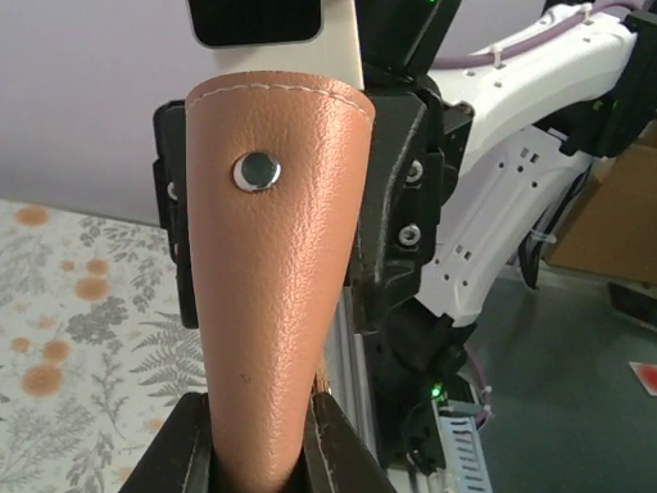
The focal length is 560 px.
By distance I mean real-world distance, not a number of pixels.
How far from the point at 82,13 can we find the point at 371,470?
2.512 feet

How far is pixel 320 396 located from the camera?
0.087m

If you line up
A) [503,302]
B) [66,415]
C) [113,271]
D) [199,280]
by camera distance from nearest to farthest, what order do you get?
1. [199,280]
2. [66,415]
3. [113,271]
4. [503,302]

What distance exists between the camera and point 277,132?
0.259 ft

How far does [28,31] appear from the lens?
682 millimetres

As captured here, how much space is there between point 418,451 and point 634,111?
377 millimetres

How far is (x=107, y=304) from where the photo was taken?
658 mm

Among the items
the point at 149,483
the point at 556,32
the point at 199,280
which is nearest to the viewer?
the point at 149,483

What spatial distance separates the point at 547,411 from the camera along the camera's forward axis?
71.8 centimetres

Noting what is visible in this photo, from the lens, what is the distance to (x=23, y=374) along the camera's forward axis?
552 millimetres

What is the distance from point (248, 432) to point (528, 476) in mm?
642

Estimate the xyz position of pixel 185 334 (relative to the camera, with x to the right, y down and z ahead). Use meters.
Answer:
(-0.174, 0.106, 0.658)

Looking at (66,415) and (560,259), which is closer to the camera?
(66,415)

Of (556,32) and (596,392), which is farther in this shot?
(596,392)

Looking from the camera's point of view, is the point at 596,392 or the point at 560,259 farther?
the point at 560,259

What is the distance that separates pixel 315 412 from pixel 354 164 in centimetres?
3.7

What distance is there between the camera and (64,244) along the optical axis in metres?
0.719

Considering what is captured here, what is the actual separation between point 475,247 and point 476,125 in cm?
20.5

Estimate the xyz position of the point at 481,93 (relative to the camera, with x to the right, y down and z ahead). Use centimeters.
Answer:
(9.4, -9.7, 36.2)

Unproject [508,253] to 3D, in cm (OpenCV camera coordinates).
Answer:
(16.2, 0.6, 54.0)

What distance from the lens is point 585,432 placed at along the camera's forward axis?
2.326ft

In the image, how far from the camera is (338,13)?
0.168m
